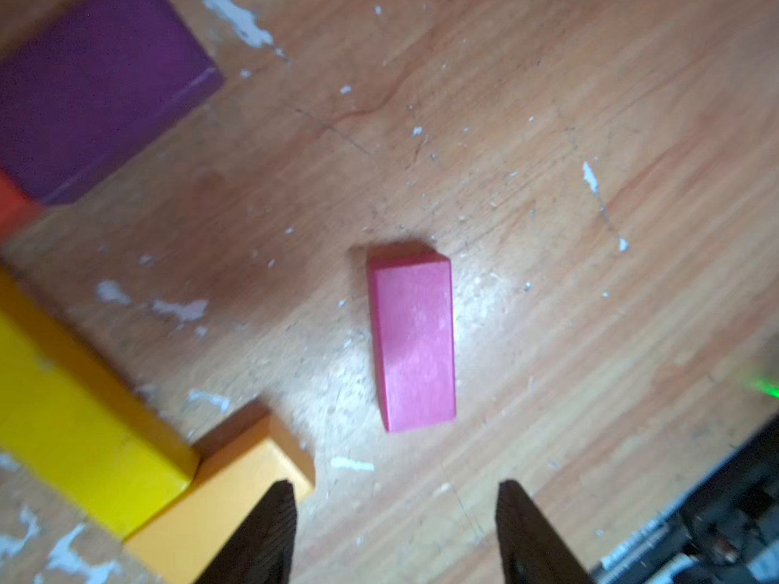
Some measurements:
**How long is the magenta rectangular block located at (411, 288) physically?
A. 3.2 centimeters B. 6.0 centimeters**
B

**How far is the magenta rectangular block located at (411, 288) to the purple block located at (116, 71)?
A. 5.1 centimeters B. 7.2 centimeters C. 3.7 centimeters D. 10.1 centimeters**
D

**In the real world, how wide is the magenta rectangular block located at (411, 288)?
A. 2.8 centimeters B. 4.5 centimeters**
A

